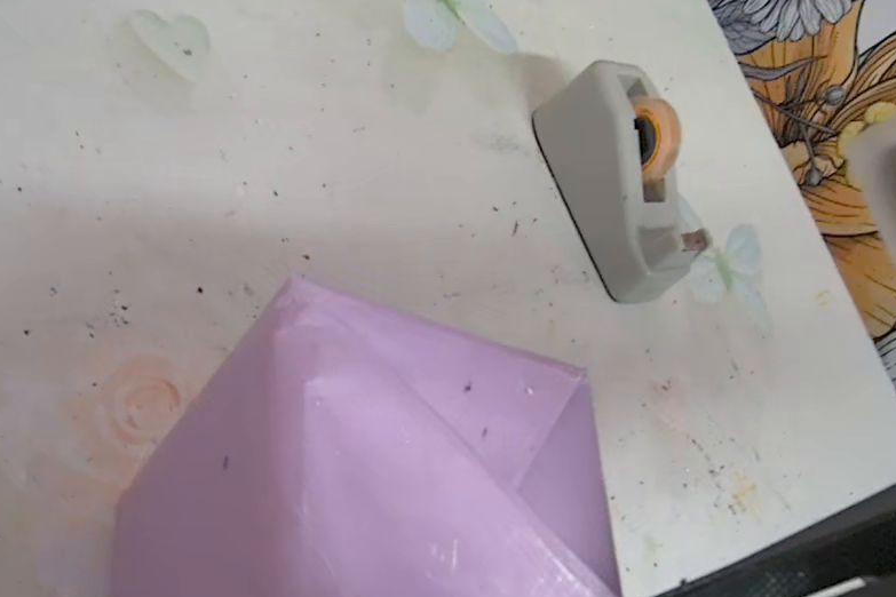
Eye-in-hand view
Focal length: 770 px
- With 12 o'clock as straight ahead, which is closer to the direction of the grey tape dispenser for a viewer at the camera looking where it looks: 9 o'clock or 3 o'clock?
= 3 o'clock
- To slide the grey tape dispenser away from the centre of the photo, which side of it should you push on, left or right?
= left
